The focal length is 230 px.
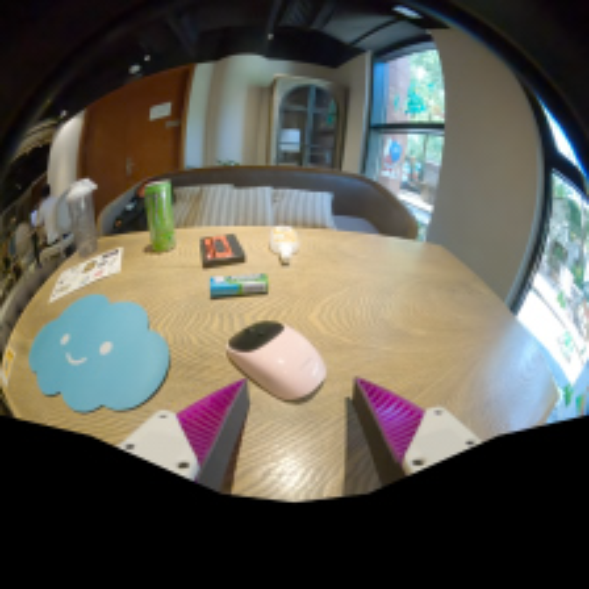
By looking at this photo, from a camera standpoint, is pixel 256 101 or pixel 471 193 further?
pixel 256 101

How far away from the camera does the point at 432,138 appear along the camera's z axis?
113.5 centimetres

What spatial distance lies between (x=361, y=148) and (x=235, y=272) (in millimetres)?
2200

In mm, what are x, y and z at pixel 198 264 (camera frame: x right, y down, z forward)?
(-176, -54, 394)

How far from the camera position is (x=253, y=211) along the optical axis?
1132 mm

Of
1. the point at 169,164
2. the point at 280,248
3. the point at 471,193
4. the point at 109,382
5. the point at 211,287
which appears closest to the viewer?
the point at 109,382

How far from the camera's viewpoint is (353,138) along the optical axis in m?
1.97

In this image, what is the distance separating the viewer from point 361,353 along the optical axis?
0.25 meters

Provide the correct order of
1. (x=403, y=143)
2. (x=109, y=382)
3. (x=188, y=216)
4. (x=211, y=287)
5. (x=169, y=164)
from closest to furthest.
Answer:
(x=109, y=382) < (x=211, y=287) < (x=188, y=216) < (x=403, y=143) < (x=169, y=164)

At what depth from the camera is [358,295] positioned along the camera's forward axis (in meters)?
0.35

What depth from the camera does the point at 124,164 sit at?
203.6 cm

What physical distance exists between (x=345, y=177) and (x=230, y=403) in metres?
1.53

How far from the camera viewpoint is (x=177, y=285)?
1.094 ft

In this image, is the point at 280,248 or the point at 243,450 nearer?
the point at 243,450

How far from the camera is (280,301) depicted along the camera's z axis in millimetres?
321

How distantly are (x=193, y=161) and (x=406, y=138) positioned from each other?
2.38 m

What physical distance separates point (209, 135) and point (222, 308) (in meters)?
2.85

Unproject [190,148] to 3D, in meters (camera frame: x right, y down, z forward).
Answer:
(-1.287, -1.794, 2.195)

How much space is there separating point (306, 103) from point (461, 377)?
2.73 m

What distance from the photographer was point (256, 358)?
0.661 ft

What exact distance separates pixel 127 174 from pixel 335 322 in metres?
3.39

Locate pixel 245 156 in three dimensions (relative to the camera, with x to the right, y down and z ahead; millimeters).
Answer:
(-590, -1652, 2369)

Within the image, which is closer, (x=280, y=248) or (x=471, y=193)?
(x=280, y=248)
